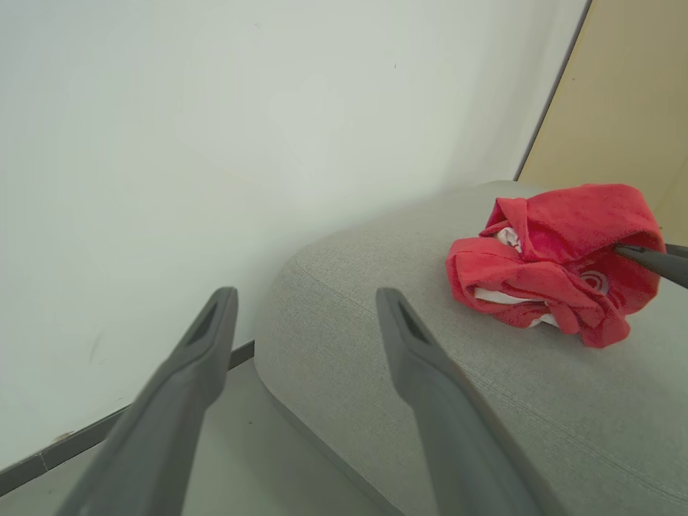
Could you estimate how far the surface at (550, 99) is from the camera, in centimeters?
The surface at (550, 99) is at a depth of 157.5 cm.
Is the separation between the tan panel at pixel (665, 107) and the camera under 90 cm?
No.
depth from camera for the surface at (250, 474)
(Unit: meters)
The estimated depth of the surface at (250, 474) from the camera is 0.517 m.
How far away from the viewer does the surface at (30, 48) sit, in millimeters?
Measured from the camera, the surface at (30, 48) is 257 mm away.
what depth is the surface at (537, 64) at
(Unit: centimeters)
From where the picture was taken, the surface at (537, 64) is about 128.7 cm away.
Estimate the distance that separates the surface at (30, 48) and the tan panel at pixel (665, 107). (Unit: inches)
Taking depth into account, the surface at (30, 48) and the tan panel at pixel (665, 107) are 75.6 in apart.
